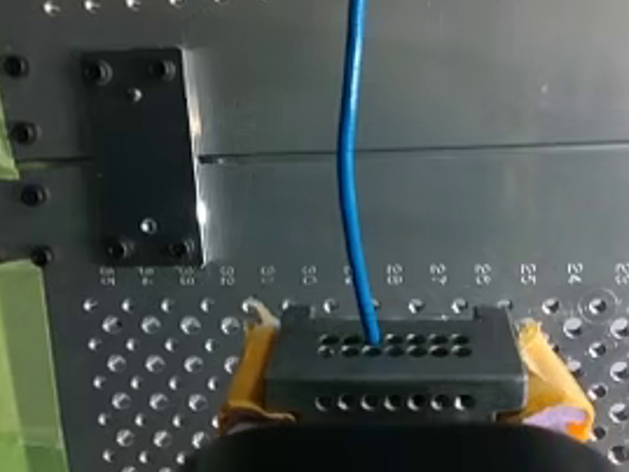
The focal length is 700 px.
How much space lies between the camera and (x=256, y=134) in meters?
0.321

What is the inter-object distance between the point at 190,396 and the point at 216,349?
28mm

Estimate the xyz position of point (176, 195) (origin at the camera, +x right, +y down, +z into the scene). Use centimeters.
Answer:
(-6.3, -1.9, 33.1)

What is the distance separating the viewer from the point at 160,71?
0.321 metres

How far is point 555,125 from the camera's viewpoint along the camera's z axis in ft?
0.948

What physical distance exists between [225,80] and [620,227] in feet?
0.604

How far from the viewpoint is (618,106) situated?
0.923 ft

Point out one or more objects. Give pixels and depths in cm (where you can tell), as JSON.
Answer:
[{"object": "black plate", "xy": [141, 171], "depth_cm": 33.4}, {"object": "blue cable", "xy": [347, 125]}]

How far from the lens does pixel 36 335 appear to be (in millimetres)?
366

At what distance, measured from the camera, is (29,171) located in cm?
35.1

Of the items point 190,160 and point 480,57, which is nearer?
point 480,57

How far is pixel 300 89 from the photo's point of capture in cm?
31.2

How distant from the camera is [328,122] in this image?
1.023ft

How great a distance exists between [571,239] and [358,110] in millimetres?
108

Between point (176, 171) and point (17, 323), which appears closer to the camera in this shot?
point (176, 171)

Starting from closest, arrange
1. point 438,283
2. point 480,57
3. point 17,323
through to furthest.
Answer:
point 480,57
point 438,283
point 17,323

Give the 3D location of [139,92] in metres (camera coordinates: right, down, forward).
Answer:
(-0.078, -0.064, 0.326)

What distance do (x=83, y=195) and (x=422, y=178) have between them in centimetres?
16.1
